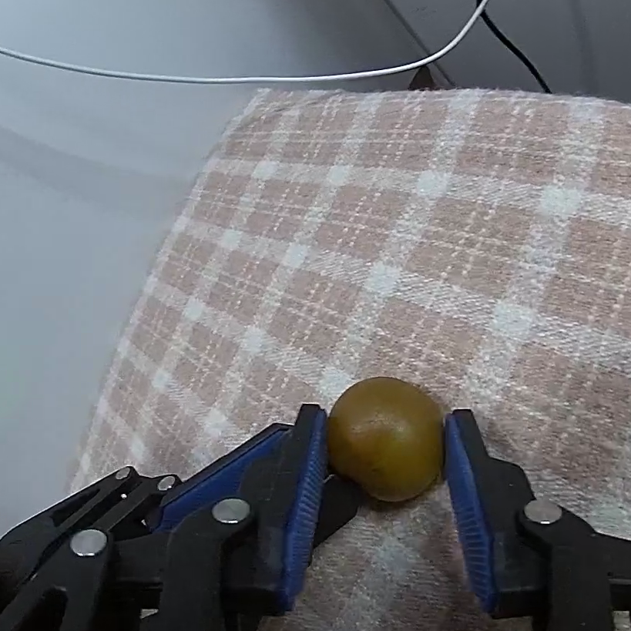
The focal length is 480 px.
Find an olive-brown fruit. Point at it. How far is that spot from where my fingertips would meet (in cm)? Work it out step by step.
Where the fingertips would meet: at (383, 432), depth ~ 12.9 cm
Olive-brown fruit: at (383, 435), depth ~ 11.8 cm
Ahead = object depth - fingertip depth = 11.8 - 12.9 = -1.1 cm
Right of the fingertips ~ 0.0 cm
Down from the fingertips ~ -0.2 cm
Straight-line distance = sqrt(ahead**2 + right**2 + down**2) = sqrt((-1.1)**2 + 0.0**2 + (-0.2)**2) = 1.1 cm
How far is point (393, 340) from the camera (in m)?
0.150
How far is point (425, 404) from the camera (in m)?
0.125
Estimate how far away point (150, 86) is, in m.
0.239
